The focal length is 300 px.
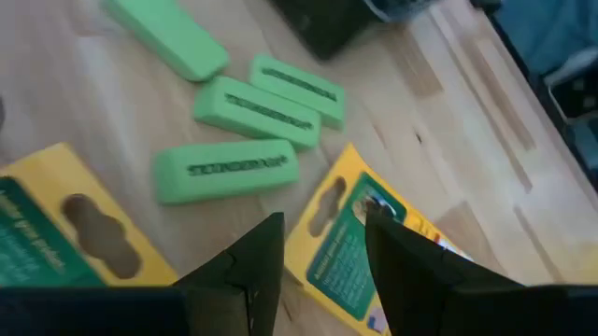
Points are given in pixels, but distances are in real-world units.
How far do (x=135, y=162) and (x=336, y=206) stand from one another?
0.289 ft

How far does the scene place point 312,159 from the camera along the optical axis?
0.157 m

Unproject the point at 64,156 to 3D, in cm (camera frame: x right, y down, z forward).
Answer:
(-7.9, -0.5, 10.1)

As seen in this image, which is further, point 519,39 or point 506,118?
point 519,39

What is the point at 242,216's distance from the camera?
13.1cm

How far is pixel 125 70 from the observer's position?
12.9 centimetres

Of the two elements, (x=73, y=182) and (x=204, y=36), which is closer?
(x=73, y=182)

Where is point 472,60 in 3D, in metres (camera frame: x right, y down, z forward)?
(0.156, -0.101, 0.272)

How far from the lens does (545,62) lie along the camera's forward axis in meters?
0.306

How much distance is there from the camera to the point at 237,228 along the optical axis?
12.8 centimetres

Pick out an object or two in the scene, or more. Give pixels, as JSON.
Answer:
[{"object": "orange-yellow box", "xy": [360, 252]}]

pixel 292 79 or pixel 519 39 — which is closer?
pixel 292 79

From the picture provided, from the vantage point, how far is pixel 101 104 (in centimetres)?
12.0

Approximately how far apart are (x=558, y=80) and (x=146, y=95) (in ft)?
1.185

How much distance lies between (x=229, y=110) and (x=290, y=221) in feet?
0.187

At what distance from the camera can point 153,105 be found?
5.09 inches

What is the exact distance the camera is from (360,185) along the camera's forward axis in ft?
0.502

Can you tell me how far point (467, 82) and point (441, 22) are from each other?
0.202ft
